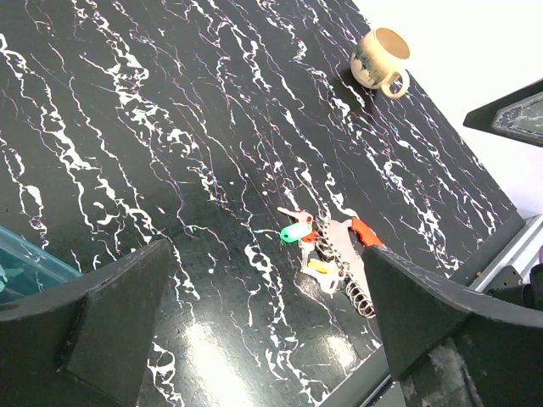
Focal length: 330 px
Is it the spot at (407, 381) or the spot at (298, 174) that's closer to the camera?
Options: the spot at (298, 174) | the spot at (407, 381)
the spot at (407, 381)
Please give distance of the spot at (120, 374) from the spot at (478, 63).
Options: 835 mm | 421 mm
835 mm
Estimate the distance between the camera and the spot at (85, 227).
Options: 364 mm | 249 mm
364 mm
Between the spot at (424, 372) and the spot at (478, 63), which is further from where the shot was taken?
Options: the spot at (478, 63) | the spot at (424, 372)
the spot at (478, 63)
